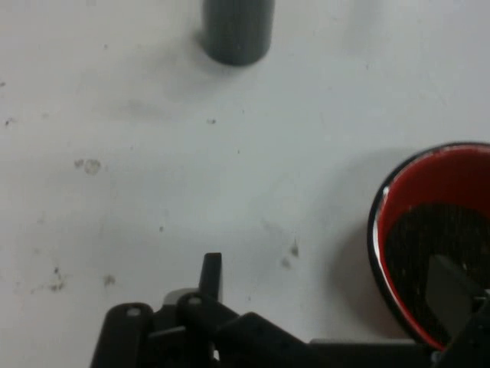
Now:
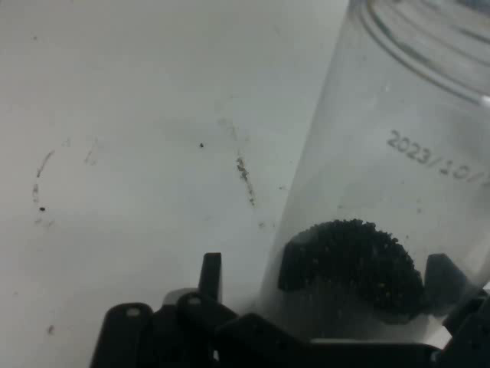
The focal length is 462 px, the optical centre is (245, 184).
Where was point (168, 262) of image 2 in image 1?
[156, 14]
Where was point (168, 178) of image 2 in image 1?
out of view
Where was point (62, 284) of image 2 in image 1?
[105, 27]
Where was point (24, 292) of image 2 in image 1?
[87, 32]
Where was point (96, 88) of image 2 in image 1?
out of view
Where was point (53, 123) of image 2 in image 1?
out of view
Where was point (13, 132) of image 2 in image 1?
out of view
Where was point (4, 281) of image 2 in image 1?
[76, 28]
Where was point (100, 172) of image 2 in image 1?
out of view
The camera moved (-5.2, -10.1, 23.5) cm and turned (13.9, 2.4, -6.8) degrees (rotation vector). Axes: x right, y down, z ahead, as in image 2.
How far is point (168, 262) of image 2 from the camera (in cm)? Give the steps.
Match in image 1: (156, 14)
Lens distortion: small
With the camera's turn undone = (156, 14) rotated by (-13.9, -2.4, 6.8) degrees = (155, 122)
Shift in y = 122 - 262 = -140 px
Pixels from centre = 122 - 184 = -62 px
Depth = (focal length * move down - pixels from centre * move ahead) / shift = (462 * (-10.1) - (-62) * 23.5) / (-140) = (-4666.2 - (-1457)) / (-140) = -3209.2 / (-140) = 22.9 cm
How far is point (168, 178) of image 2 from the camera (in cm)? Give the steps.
Match in image 1: out of view, so can't triangulate
Depth: about 27.4 cm
